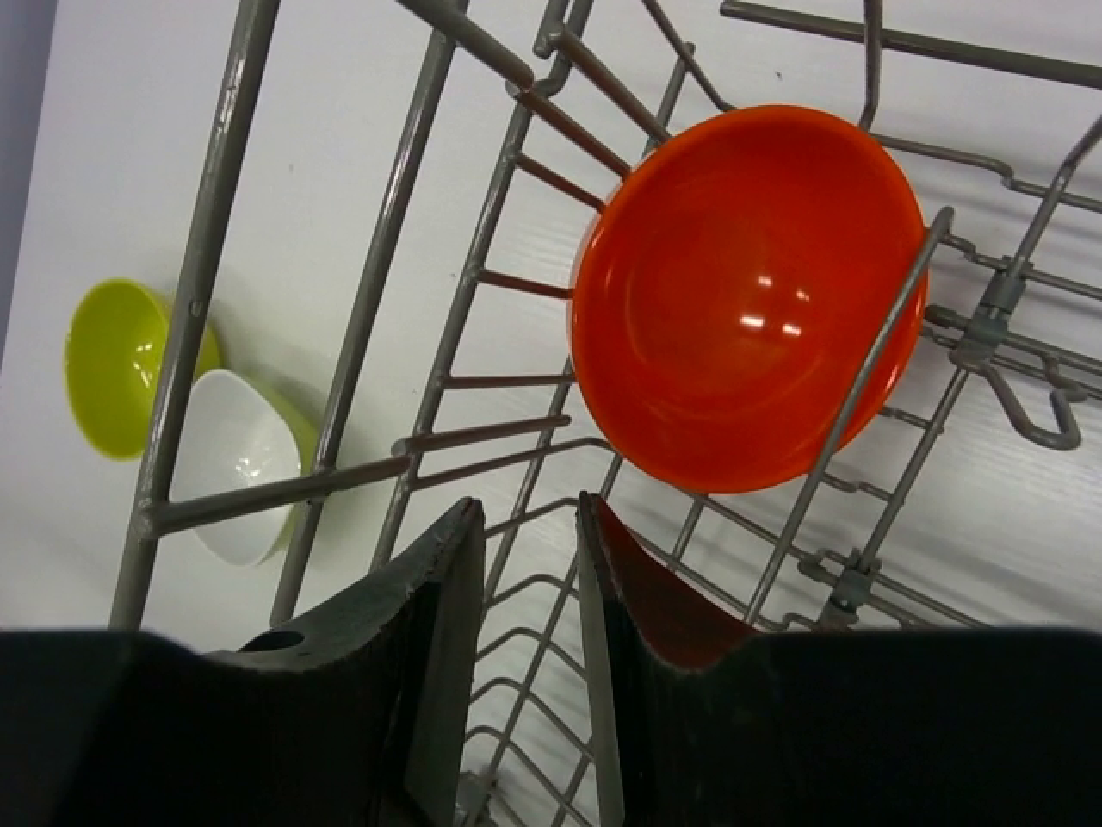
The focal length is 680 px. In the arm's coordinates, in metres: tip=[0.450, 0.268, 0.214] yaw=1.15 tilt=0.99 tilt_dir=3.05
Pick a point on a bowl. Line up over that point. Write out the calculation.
Bowl: pixel (744, 262)
Spot straight below the gripper: (718, 471)
Offset right in the picture ~ 0.029 m
Offset up in the picture ~ 0.071 m
Picture right, in the arm's axes = (cos(yaw), sin(yaw)) = (cos(1.15), sin(1.15)) = (0.408, 0.913)
Picture up, in the arm's axes = (-sin(yaw), cos(yaw)) = (-0.913, 0.408)
Move = offset right * picture right + offset up * picture up = 0.029 * (0.408, 0.913) + 0.071 * (-0.913, 0.408) = (-0.053, 0.055) m
Target = tip + move = (0.450, 0.268) + (-0.053, 0.055) = (0.397, 0.323) m
Distance to move = sqrt((-0.053)**2 + 0.055**2) = 0.076 m
Lined up to begin with (within 0.02 m)? 0.076 >= 0.02, so no
